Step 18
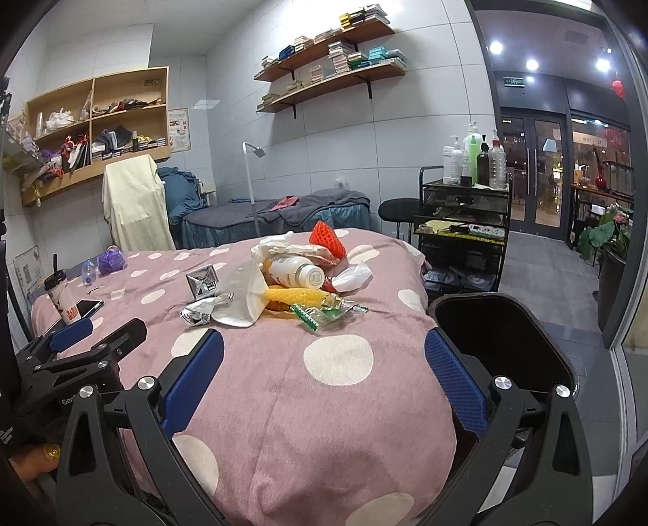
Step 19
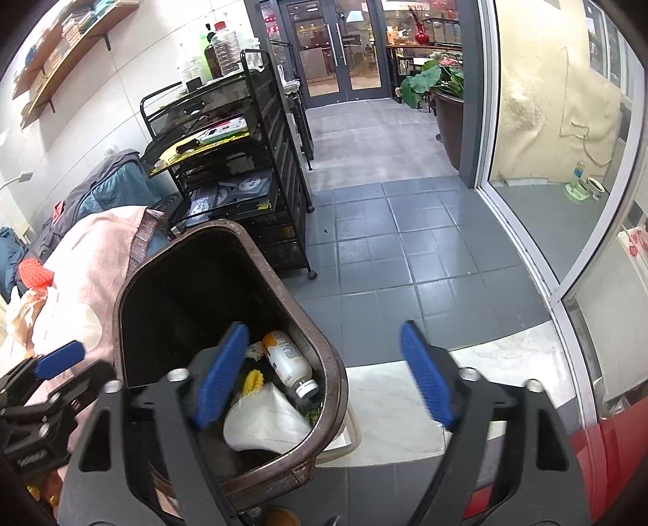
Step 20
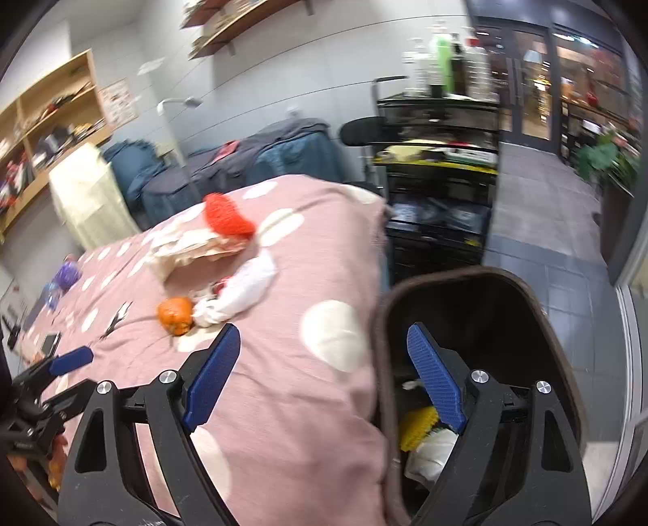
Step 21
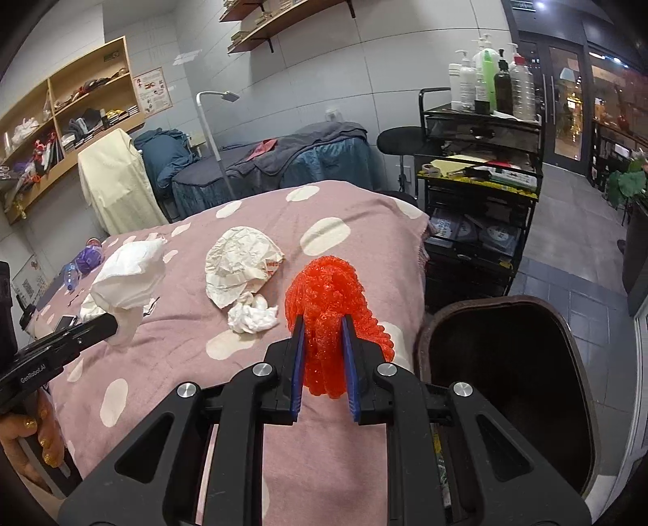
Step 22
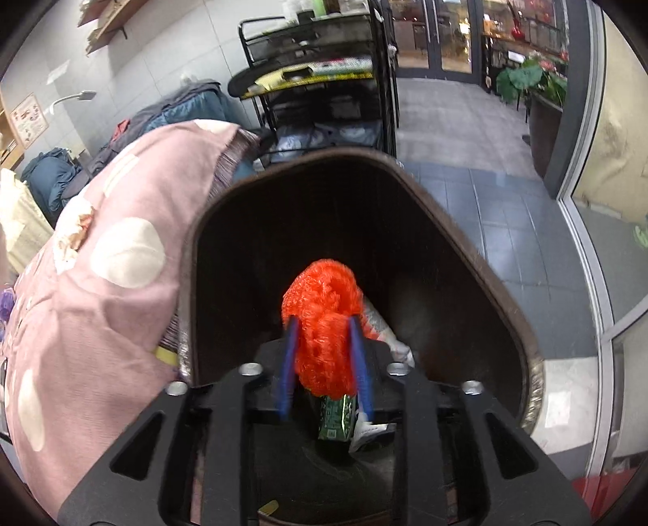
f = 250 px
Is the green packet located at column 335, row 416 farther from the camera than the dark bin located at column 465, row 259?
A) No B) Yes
B
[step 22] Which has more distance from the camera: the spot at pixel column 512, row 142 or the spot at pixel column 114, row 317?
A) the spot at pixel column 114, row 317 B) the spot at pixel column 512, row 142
B
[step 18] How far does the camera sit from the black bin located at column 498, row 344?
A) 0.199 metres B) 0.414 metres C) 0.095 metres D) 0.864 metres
B
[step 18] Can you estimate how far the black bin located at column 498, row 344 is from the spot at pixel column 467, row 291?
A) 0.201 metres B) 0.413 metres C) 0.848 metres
B
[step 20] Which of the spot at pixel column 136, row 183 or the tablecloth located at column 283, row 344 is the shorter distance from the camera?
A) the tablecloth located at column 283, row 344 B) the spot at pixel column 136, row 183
A
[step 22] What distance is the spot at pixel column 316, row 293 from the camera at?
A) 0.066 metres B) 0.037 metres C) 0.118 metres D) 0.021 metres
C
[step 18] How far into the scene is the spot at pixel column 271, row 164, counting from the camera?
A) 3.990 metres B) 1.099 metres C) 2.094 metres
C
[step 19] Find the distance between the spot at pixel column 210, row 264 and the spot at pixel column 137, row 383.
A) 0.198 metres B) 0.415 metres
A
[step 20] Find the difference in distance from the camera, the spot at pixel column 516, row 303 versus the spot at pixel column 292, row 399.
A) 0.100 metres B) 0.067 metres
A
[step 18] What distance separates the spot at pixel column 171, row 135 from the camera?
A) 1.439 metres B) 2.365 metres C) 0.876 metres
B
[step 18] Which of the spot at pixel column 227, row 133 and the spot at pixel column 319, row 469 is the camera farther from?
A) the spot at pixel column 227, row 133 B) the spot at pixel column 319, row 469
A
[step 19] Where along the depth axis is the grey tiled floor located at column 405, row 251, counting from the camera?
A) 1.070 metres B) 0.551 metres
A
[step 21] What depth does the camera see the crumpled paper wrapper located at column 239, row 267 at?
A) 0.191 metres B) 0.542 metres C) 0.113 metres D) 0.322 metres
D
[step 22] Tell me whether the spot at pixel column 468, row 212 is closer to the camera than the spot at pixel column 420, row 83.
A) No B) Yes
B
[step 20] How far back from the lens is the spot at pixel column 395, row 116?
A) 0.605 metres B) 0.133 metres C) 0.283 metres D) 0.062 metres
A
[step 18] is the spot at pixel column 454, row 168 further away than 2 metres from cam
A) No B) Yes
A
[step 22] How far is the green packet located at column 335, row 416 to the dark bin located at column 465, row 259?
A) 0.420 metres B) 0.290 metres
B
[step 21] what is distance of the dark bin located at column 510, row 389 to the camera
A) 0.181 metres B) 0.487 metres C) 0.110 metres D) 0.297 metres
D
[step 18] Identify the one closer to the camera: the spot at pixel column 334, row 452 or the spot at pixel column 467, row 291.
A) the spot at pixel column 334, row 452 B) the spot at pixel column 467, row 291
A
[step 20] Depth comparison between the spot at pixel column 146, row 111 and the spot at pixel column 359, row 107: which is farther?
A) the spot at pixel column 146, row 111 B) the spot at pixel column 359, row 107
A
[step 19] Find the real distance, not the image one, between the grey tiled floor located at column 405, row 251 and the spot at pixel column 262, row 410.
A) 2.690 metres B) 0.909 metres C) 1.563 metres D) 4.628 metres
B
